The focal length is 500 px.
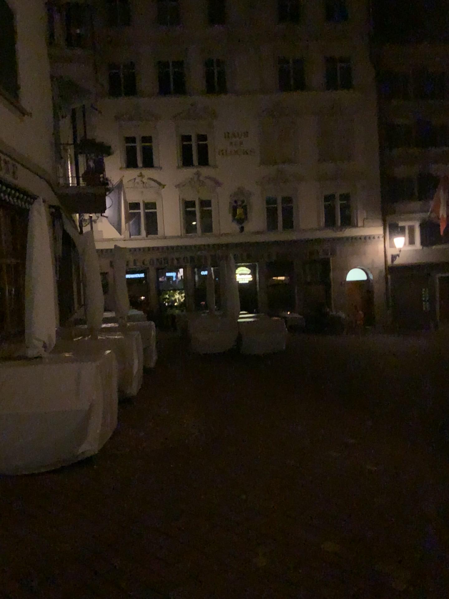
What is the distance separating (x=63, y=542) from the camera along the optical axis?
10.0ft

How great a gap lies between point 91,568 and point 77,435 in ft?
5.18

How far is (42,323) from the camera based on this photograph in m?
4.70

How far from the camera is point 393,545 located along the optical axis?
3105mm

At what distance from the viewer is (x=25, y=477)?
407cm

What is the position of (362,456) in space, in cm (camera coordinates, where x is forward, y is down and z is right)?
(466, 153, 130)

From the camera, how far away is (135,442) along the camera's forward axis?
16.4ft

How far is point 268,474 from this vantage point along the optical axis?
4.19 metres

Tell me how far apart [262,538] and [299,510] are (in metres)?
0.51

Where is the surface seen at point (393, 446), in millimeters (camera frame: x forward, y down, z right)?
(4918, 1522, 1675)

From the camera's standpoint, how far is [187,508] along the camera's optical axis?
354 centimetres

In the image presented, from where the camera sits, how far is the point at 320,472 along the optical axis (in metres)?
4.27

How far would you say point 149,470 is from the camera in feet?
13.9

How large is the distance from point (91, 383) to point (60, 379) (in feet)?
0.85

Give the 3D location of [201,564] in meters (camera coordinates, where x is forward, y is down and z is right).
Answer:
(2.83, 1.54, -0.13)
